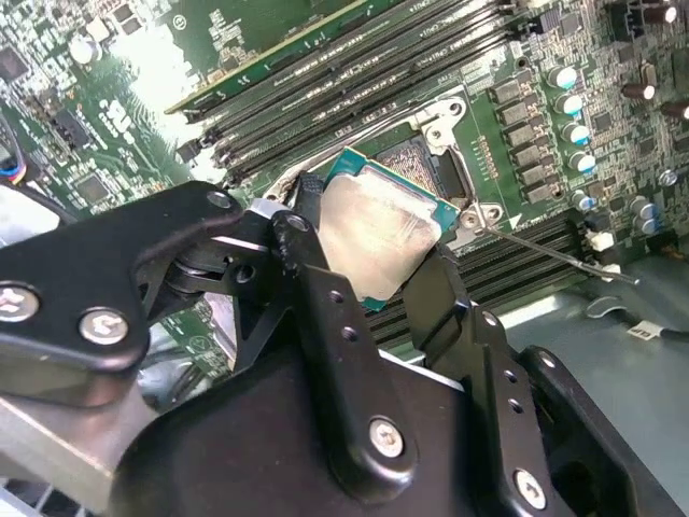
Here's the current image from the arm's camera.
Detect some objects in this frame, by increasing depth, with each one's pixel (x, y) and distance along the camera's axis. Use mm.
- green motherboard: [533, 111]; 189 mm
- black cable: [66, 217]; 201 mm
- black cable: [622, 315]; 210 mm
- black cable: [172, 353]; 274 mm
- black cable: [193, 375]; 275 mm

